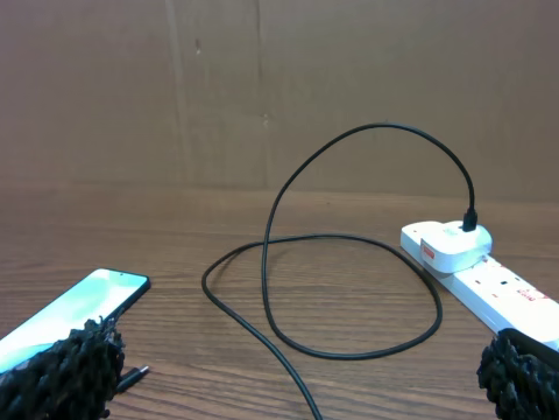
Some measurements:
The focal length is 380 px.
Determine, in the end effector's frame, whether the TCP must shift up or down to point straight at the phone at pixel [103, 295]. down
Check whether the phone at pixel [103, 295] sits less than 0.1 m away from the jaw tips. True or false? false
